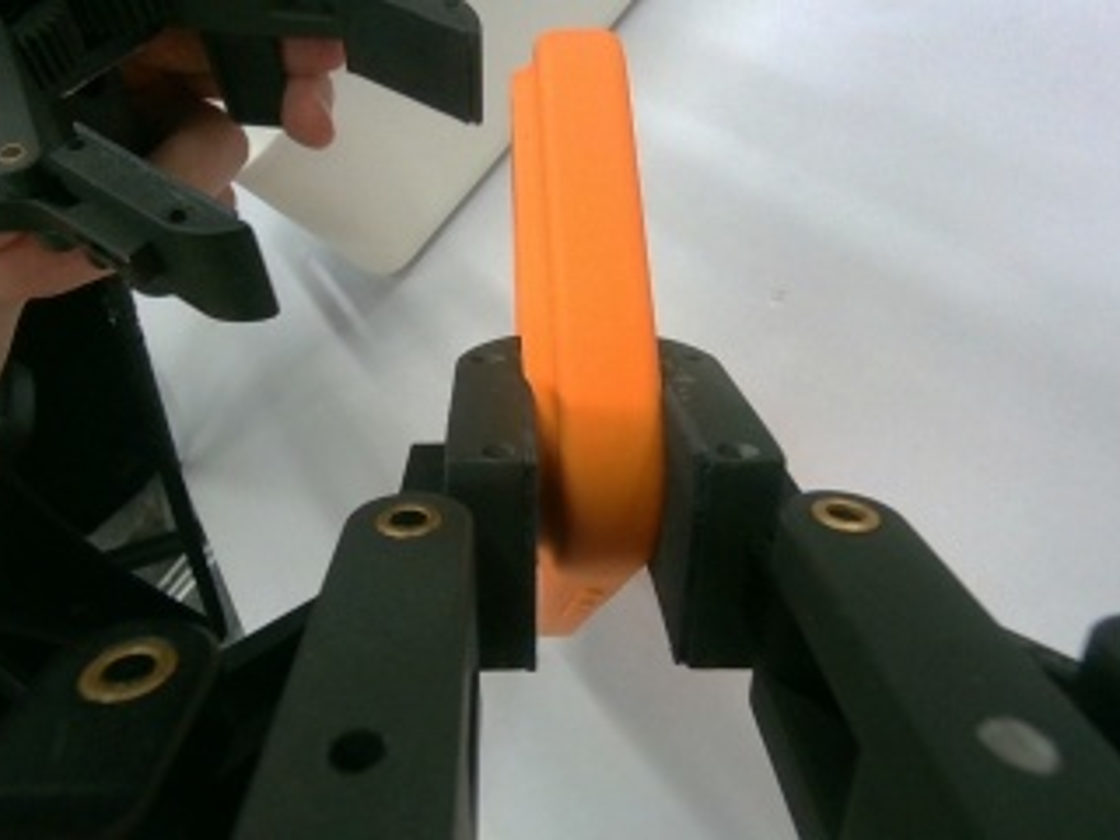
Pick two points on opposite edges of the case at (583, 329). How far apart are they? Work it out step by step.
Physical size ≈ 1.9 cm
Endpoints: (520, 335), (652, 324)
Size in pixels = √((652 − 520)² + (335 − 324)²) = 132 px
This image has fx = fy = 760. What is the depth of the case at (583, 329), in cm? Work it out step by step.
Distance = focal length × physical size ÷ size in pixels = 760 × 1.9 ÷ 132 = 10.9 cm
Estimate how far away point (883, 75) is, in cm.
26.5
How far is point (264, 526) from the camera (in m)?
0.36
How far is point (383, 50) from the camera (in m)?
0.17
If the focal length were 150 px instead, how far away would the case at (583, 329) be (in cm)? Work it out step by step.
Distance = focal length × physical size ÷ size in pixels = 150 × 1.9 ÷ 132 = 2.2 cm
